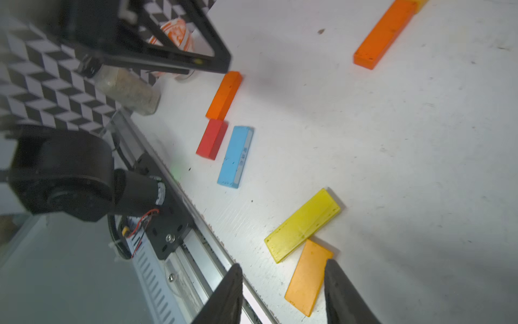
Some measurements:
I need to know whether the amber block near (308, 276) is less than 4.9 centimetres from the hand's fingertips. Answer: No
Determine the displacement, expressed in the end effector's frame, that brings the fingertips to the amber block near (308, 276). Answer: 3.3 centimetres to the right, then 7.8 centimetres down, then 5.2 centimetres forward
